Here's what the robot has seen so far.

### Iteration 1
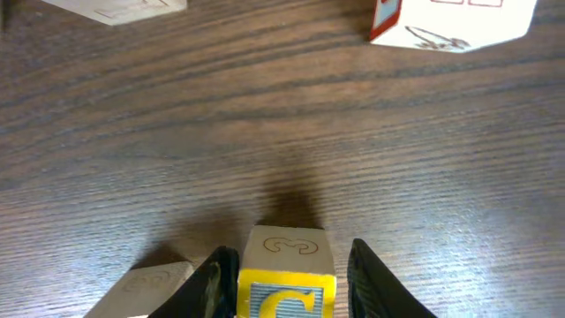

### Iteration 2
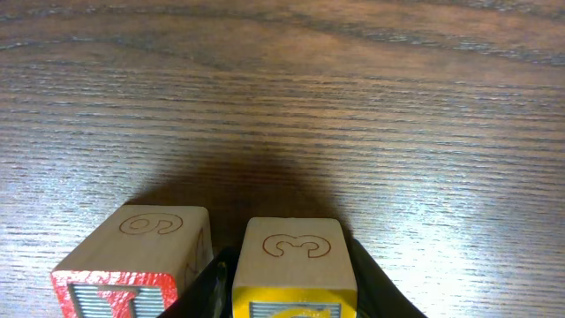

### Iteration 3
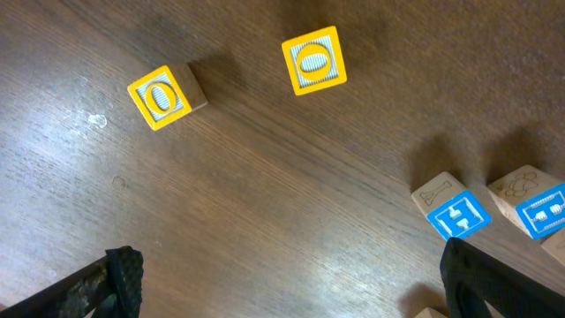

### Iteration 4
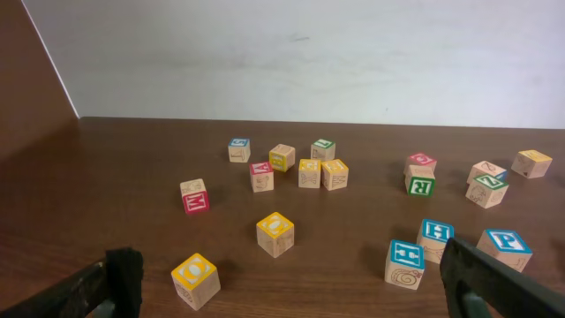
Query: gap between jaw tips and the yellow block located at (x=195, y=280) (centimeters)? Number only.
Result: 18.9
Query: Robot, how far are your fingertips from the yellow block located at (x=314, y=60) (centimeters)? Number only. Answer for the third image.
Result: 10.9
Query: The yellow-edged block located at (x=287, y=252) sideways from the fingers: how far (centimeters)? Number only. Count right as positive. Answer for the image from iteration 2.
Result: 0.2
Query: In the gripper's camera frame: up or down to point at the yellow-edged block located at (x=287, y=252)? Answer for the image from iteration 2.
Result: up
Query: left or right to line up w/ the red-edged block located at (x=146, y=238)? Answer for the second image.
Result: left
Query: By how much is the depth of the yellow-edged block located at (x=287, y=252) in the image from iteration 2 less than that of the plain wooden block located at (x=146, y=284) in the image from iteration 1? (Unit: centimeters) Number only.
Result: 3.0
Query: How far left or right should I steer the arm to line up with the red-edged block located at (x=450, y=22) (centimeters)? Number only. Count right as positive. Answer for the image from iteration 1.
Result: 4.1
